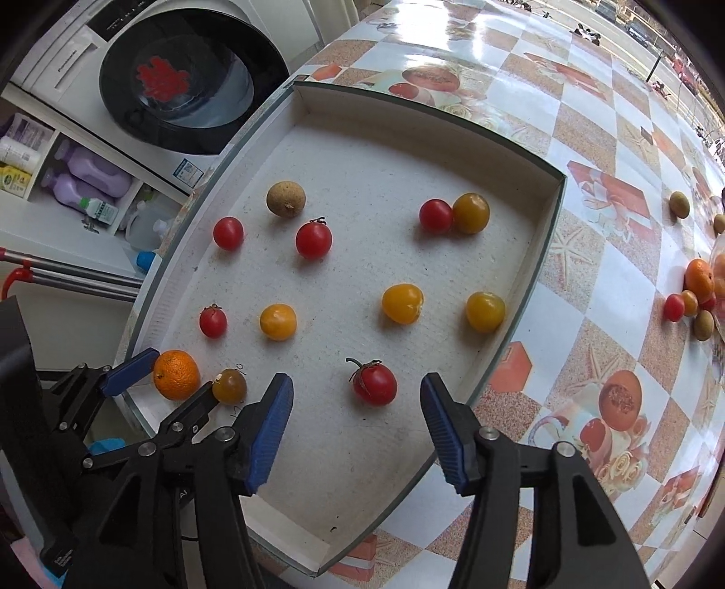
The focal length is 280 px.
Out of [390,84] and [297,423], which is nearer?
[297,423]

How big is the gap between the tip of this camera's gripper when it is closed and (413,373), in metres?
0.038

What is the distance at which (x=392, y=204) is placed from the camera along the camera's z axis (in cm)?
16.6

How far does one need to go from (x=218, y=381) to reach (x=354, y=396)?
0.276 ft

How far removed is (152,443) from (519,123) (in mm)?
292

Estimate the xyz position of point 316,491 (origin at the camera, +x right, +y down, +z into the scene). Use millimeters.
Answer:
(-26, 118, 152)

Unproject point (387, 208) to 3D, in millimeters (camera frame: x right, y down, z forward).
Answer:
(20, -63, 166)

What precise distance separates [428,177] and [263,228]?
4.62 inches

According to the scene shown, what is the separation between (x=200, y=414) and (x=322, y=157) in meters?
0.191

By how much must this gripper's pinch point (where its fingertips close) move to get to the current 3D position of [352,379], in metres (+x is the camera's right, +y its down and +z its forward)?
(-0.003, 0.004, 0.026)

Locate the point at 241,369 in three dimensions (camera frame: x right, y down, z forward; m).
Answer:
(-0.075, 0.039, 0.171)

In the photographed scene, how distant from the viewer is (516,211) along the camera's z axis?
0.149 metres

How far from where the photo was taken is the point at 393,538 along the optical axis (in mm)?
141

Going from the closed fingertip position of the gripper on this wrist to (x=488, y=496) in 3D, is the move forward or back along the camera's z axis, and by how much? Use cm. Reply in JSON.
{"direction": "back", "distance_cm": 7.9}

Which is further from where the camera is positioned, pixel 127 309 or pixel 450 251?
pixel 127 309

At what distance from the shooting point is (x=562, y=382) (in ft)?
0.437

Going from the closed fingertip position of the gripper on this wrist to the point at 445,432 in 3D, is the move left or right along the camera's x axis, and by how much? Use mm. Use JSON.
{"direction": "right", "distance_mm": 29}

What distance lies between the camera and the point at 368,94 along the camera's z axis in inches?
5.88

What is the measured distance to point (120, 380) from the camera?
0.465 ft

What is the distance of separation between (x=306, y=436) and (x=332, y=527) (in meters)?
0.072

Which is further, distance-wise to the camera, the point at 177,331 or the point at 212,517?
the point at 177,331

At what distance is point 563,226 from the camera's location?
14.3 centimetres

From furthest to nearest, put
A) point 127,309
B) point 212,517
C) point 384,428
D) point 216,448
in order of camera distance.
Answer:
point 127,309
point 384,428
point 216,448
point 212,517

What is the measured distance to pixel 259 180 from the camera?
0.192 meters

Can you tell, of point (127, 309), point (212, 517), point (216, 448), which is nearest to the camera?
point (212, 517)

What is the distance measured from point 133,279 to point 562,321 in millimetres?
647

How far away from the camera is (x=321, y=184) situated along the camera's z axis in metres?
0.178
